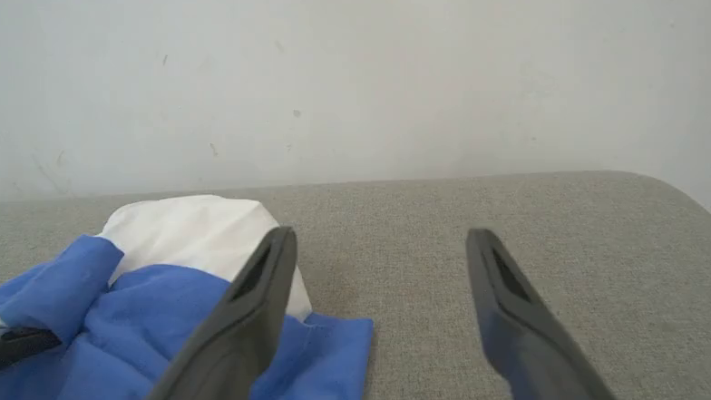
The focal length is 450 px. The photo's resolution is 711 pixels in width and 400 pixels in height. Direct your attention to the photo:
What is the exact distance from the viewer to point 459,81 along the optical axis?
0.55m

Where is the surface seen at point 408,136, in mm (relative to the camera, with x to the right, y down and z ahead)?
(71, -85, 595)

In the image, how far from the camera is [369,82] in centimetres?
56.4

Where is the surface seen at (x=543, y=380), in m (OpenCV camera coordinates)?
(0.030, 0.029, 0.069)

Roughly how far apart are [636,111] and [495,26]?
215 mm

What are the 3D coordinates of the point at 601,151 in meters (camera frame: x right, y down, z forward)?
(0.330, -0.067, 0.579)

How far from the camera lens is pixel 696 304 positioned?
0.30 m

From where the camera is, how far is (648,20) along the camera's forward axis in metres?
0.50

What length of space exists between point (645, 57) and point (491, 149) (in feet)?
0.69

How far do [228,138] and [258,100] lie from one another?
0.238 ft

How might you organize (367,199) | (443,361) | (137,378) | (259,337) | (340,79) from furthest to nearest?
(340,79)
(367,199)
(443,361)
(137,378)
(259,337)

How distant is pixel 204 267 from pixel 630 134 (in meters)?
0.55

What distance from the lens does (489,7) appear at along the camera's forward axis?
507 millimetres

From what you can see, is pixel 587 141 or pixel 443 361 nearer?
pixel 443 361

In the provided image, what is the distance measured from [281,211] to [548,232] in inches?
9.96

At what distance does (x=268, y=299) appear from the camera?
0.09 meters

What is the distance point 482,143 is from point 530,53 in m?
0.12

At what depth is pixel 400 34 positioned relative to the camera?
1.749 ft

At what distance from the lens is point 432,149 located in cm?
60.2

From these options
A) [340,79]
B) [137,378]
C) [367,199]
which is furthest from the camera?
[340,79]

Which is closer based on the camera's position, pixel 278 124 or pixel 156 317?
pixel 156 317

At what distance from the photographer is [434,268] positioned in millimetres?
348
